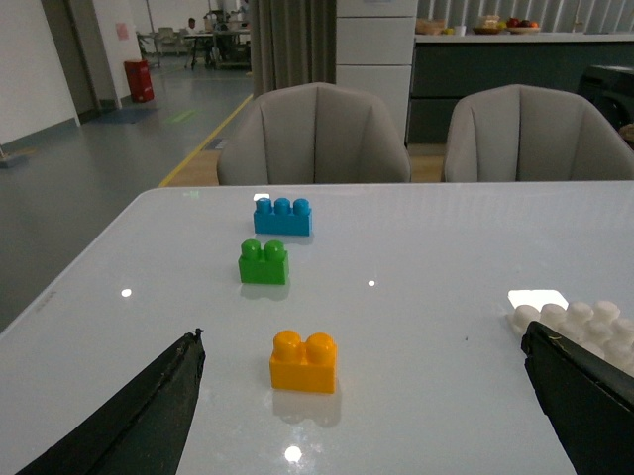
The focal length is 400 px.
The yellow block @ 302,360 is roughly 64 millimeters across.
